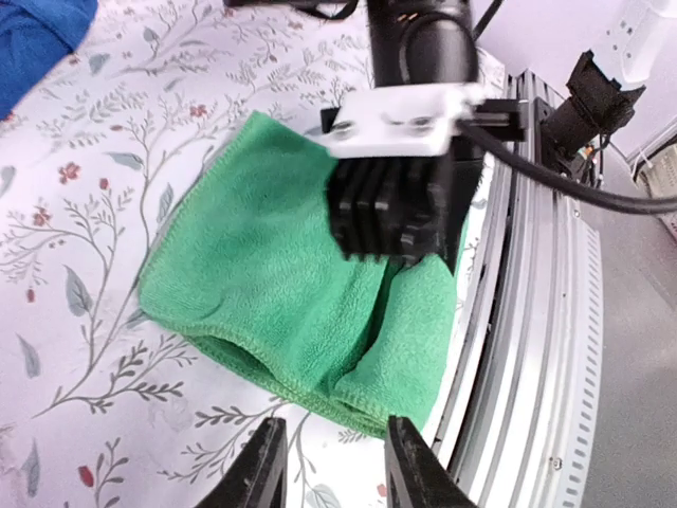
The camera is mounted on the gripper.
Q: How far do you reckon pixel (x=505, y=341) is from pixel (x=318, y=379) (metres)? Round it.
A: The distance separating pixel (x=505, y=341) and pixel (x=318, y=379) is roughly 0.15 m.
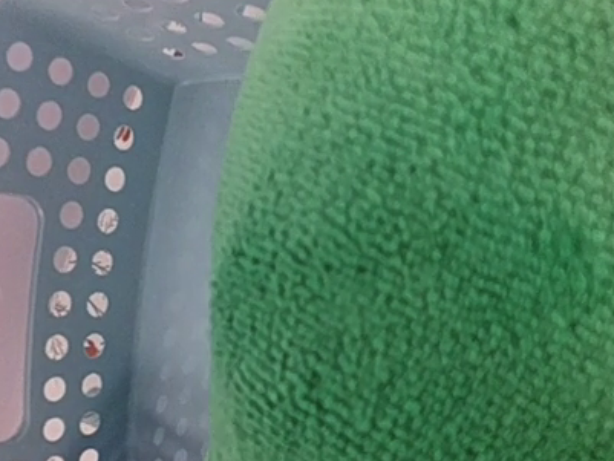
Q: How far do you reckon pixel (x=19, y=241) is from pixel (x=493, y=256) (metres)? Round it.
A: The distance separating pixel (x=19, y=241) and pixel (x=493, y=256) is roughly 0.15 m.
